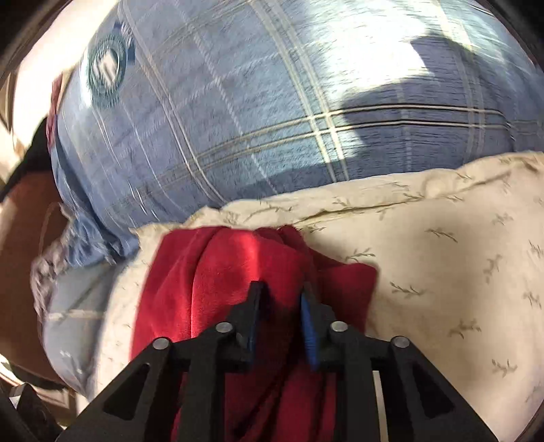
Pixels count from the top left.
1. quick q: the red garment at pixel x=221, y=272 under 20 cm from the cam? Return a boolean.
true
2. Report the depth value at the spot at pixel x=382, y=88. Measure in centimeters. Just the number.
13.0
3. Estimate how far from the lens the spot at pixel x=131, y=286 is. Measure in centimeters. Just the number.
31.1
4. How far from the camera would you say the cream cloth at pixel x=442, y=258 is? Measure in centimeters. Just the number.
11.6
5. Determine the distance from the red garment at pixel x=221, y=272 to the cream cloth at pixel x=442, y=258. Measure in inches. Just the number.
6.2
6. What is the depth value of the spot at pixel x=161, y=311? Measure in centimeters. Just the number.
13.3
